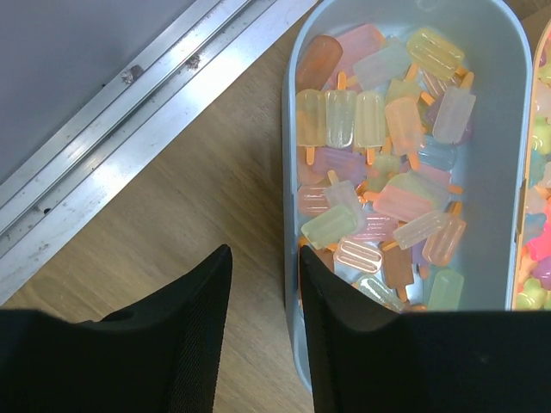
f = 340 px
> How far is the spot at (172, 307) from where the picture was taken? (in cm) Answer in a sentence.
Its depth is about 8.2 cm.
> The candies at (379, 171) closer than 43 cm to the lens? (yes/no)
Yes.
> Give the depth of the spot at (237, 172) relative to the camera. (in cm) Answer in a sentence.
It's 17.8 cm away.
